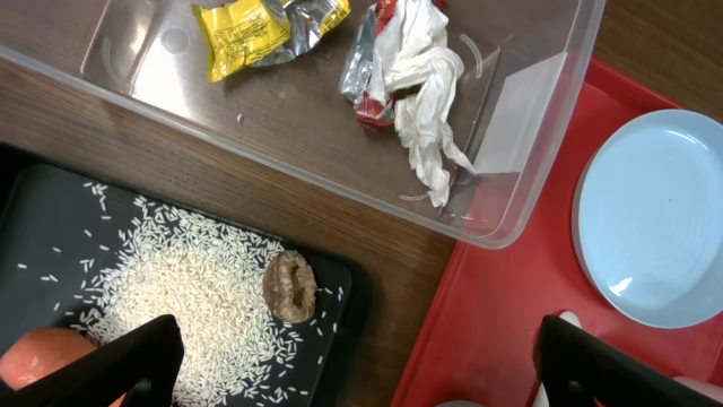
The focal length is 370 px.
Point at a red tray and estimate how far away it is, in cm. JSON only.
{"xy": [505, 286], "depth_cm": 30.7}
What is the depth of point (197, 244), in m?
0.268
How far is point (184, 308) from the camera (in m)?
0.266
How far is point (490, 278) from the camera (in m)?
0.305
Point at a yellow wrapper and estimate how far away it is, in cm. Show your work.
Pixel: (244, 26)
Opposite edges: (207, 42), (288, 23)
Size in pixels = √((288 − 207)² + (42 − 23)²) = 83 px
Real size ≈ 5.7 cm
Distance = focal length × real size / size in pixels = 370 × 5.7 / 83 = 25.4 cm
